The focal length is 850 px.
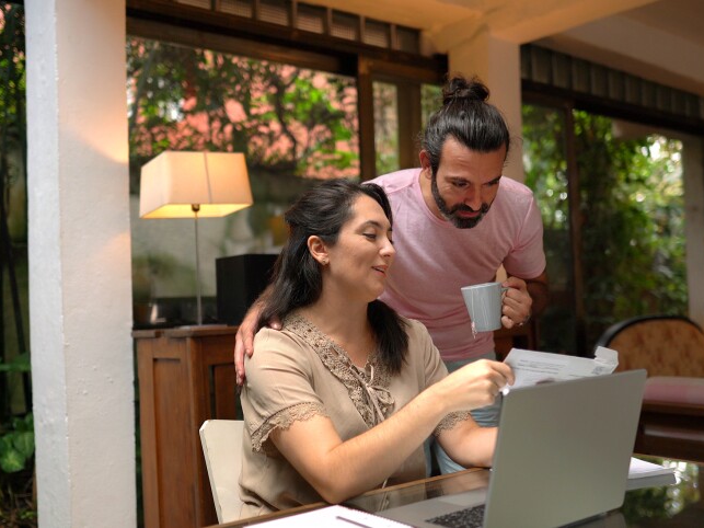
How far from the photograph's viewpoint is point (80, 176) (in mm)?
2836

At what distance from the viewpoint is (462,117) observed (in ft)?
6.56

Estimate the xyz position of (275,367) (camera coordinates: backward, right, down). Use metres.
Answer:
(-1.55, -0.14, 0.19)

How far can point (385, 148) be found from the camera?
442 cm

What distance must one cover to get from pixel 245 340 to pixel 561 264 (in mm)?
3872

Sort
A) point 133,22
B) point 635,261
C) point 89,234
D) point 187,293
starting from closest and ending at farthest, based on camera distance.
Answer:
point 89,234 < point 133,22 < point 187,293 < point 635,261

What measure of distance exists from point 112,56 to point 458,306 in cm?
153

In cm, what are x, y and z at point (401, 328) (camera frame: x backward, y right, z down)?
(-184, 11, 14)

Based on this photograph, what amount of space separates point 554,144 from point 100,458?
341 cm

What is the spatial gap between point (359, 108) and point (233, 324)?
156 cm

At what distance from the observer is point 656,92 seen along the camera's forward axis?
6.08 meters

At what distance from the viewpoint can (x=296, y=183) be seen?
17.7ft

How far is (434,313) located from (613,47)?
353 cm

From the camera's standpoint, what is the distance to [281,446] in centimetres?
148

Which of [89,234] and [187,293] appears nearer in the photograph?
[89,234]

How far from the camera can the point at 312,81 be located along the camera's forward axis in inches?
216

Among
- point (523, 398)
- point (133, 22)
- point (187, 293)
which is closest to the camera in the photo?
point (523, 398)

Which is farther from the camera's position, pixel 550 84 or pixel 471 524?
pixel 550 84

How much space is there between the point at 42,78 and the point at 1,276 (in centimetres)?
115

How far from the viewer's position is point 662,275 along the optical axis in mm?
7650

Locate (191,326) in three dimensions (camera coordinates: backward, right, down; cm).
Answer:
(-288, -54, 21)

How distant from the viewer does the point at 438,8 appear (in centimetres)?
418

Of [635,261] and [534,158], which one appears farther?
[635,261]
